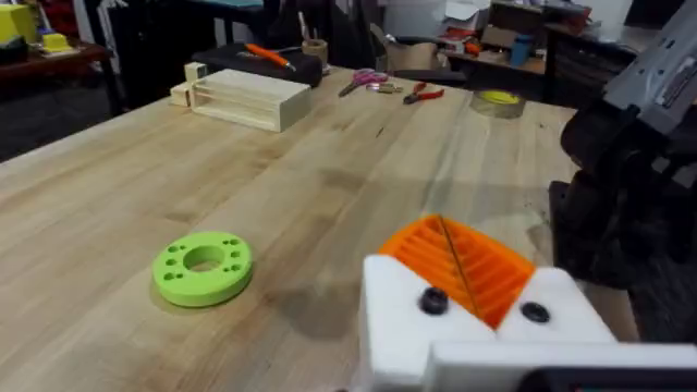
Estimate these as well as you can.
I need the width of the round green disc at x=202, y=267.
Approx. 87 mm

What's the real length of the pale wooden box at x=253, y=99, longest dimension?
Approx. 212 mm

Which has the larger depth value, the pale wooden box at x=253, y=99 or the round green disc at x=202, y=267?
The pale wooden box

